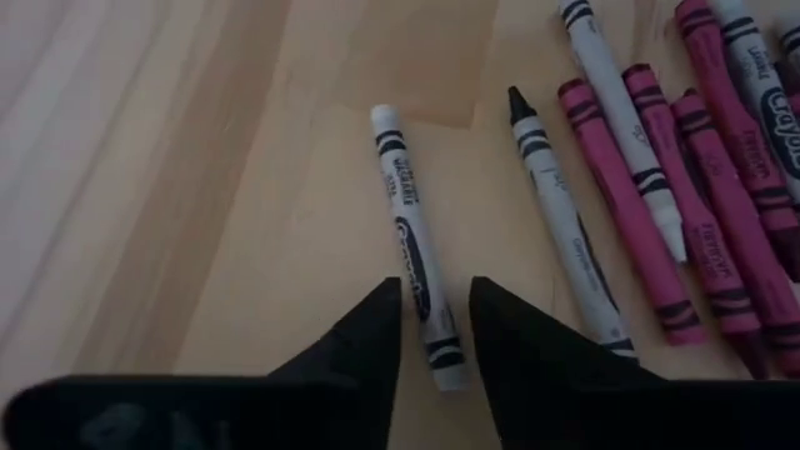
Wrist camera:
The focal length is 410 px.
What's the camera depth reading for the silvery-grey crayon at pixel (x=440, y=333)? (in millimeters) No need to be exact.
98
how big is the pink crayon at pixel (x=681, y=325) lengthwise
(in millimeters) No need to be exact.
73
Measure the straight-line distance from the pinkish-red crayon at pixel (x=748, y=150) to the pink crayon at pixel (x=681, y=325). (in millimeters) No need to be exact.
49
